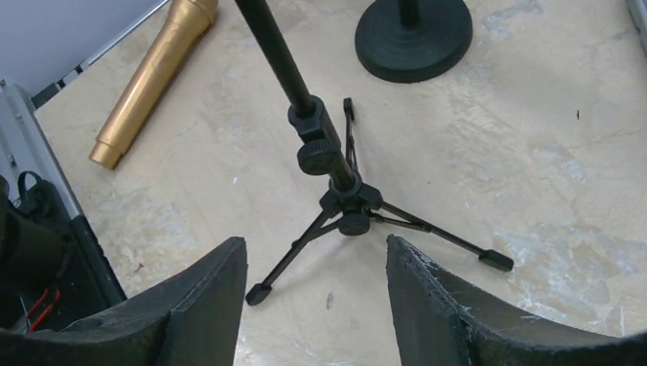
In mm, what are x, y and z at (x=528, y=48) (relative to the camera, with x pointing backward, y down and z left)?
(-374, -118, -180)

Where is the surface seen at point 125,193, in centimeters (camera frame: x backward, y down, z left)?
(-42.8, 1.1, 20.3)

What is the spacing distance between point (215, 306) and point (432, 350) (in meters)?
0.05

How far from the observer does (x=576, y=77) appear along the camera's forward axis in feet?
1.15

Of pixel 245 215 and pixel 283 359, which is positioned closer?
pixel 283 359

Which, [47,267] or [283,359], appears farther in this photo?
[47,267]

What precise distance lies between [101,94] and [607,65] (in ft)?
1.71

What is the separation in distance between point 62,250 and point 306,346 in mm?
253

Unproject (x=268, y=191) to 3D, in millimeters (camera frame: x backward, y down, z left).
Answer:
(-383, 8, 50)

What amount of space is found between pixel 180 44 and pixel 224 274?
16.34 inches

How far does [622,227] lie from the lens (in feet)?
0.96

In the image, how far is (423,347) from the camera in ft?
0.32

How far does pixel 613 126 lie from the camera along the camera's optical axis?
0.33 m

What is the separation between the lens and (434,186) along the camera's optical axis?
0.34 meters

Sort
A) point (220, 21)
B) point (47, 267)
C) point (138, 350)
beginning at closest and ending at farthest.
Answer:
point (138, 350) < point (47, 267) < point (220, 21)

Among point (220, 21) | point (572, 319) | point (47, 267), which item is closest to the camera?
point (572, 319)

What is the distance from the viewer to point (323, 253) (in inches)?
13.56

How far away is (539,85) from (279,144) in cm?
23.1

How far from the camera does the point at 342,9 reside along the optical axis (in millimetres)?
454

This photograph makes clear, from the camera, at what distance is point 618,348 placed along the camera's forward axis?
0.04m

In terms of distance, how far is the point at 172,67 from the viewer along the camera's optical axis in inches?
18.20

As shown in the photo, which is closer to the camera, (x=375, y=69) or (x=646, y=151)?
(x=646, y=151)

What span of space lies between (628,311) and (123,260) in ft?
1.33
